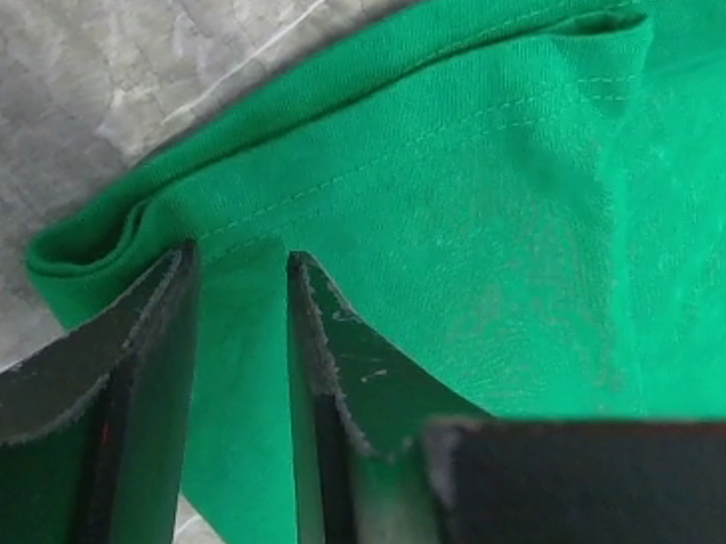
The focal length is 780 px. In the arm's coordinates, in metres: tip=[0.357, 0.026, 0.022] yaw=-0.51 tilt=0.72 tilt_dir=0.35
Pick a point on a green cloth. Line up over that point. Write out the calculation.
Green cloth: pixel (605, 178)
Where the gripper would land: (222, 249)
Offset right in the image ≈ 0.098 m
Offset up in the image ≈ 0.002 m
Image right, in the arm's axes = (cos(yaw), sin(yaw)) = (cos(-0.51), sin(-0.51)) = (0.873, -0.488)
Image up, in the arm's axes = (-sin(yaw), cos(yaw)) = (0.488, 0.873)
Move = offset right × image right + offset up × image up = 0.098 × (0.873, -0.488) + 0.002 × (0.488, 0.873) = (0.087, -0.046) m
New position = tip + move = (0.357, 0.026) + (0.087, -0.046) = (0.444, -0.020) m
Length of the move = √(0.087² + (-0.046)²) = 0.098 m
Lined up before moving (within 0.02 m)? 0.098 ≥ 0.02, so no
